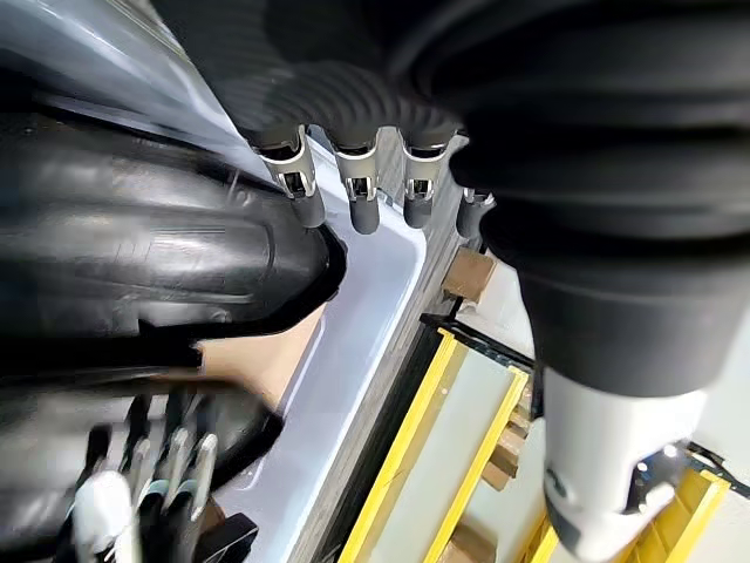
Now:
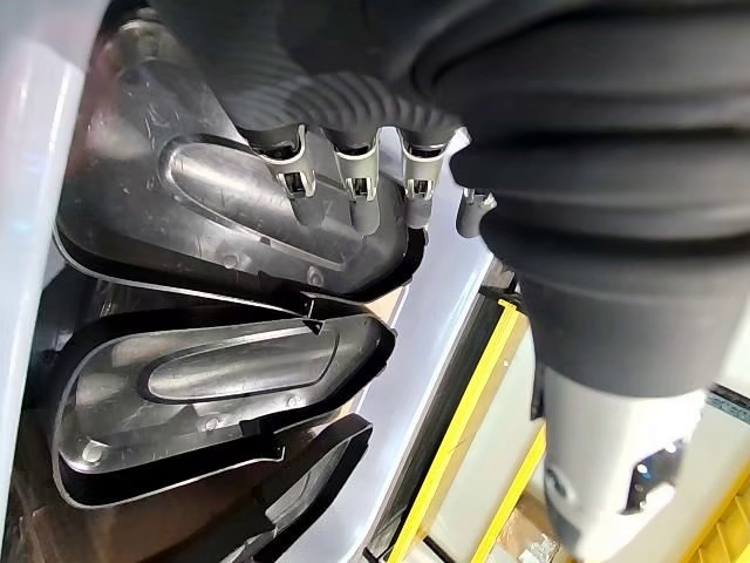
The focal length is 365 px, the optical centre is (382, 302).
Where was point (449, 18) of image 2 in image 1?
on the gripper
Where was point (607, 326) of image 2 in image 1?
on the gripper
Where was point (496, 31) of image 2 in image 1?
on the gripper
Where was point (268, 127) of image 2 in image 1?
on the gripper
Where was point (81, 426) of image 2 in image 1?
out of view
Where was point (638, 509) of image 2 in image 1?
on the gripper
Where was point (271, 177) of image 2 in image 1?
[144, 219]
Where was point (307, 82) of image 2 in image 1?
on the gripper
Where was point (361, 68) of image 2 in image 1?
on the gripper
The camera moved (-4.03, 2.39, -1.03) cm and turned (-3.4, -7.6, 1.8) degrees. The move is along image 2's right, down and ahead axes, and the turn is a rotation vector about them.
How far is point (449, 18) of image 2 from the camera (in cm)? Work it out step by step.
In image 1: it moves with the camera, so can't triangulate
Estimated depth ≈ 4.9 cm
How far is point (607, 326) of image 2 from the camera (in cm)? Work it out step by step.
In image 1: it moves with the camera, so can't triangulate
Estimated depth ≈ 5.5 cm
